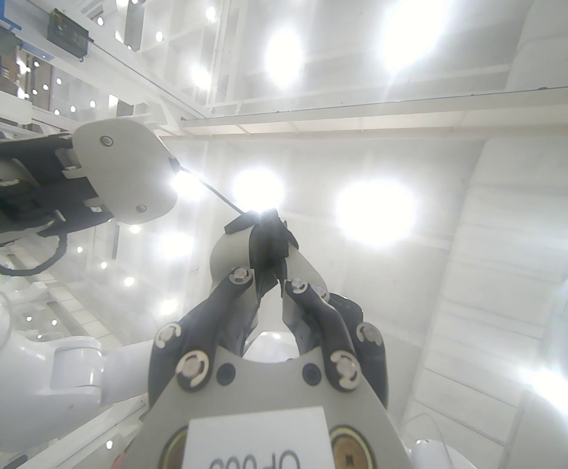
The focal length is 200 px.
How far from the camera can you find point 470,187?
12.948ft

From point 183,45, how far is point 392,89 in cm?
469.9

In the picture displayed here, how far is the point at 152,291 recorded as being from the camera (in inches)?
213.93

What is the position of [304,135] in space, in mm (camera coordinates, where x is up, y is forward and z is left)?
(2521, 5126, -803)

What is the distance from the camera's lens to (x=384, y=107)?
396.6 cm

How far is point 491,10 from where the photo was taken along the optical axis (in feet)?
11.395

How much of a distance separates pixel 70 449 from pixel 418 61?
10.138 metres

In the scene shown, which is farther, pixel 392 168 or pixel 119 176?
pixel 392 168

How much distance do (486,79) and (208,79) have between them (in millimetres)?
5741

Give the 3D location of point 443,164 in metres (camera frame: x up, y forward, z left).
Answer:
(1.422, 4.091, -3.521)

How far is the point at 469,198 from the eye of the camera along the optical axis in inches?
155.23

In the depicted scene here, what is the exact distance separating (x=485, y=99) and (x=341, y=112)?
7.814 feet

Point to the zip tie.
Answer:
(212, 190)

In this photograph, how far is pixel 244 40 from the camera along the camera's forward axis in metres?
4.455

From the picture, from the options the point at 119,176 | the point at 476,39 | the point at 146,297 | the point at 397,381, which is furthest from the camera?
the point at 146,297

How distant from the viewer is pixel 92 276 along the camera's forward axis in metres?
6.215

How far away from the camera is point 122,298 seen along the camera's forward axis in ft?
19.158

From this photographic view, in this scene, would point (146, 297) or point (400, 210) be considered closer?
point (400, 210)
